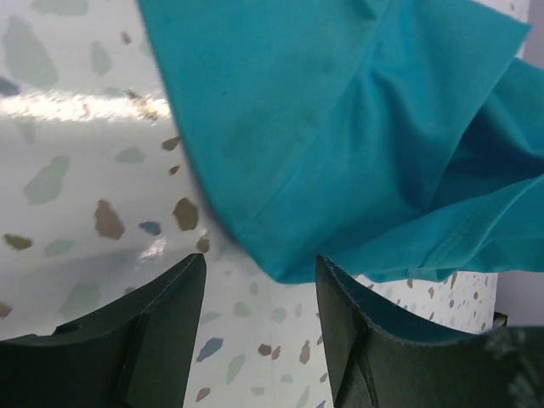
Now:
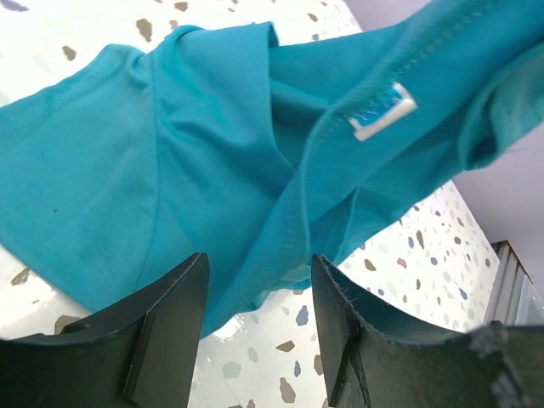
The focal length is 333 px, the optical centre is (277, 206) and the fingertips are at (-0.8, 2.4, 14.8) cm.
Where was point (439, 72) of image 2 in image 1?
out of view
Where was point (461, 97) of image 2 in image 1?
out of view
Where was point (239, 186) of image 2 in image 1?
[384, 164]
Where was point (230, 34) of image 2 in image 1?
[484, 15]
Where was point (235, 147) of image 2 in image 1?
[416, 131]
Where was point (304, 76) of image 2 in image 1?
[514, 100]
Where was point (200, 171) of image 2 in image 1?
[364, 130]
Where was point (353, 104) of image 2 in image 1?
out of view
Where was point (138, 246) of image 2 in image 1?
[279, 170]
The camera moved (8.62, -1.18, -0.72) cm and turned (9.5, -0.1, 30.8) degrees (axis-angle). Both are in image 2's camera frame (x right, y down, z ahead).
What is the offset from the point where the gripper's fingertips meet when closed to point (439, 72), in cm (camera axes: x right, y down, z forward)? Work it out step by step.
Match in image 1: out of view, so can't triangulate
Depth ≈ 13.9 cm
Right of the camera = (x − centre x) × depth / focal length = (439 − 277) × 13.9 / 333 = 6.8 cm
Down from the camera = (y − centre y) × depth / focal length = (72 − 206) × 13.9 / 333 = -5.6 cm
From the fingertips = (right, down, depth) − fingertips = (6.8, -5.6, 13.9) − (-0.8, 2.4, 14.8) = (7.6, -8.0, -0.9) cm
Between the fingers? no
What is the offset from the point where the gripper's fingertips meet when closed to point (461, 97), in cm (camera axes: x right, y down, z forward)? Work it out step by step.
Match in image 1: out of view, so can't triangulate
Depth ≈ 14.8 cm
Right of the camera = (x − centre x) × depth / focal length = (461 − 277) × 14.8 / 333 = 8.2 cm
Down from the camera = (y − centre y) × depth / focal length = (97 − 206) × 14.8 / 333 = -4.8 cm
From the fingertips = (right, down, depth) − fingertips = (8.2, -4.8, 14.8) − (-0.8, 2.4, 14.8) = (9.0, -7.2, 0.0) cm
Between the fingers? no
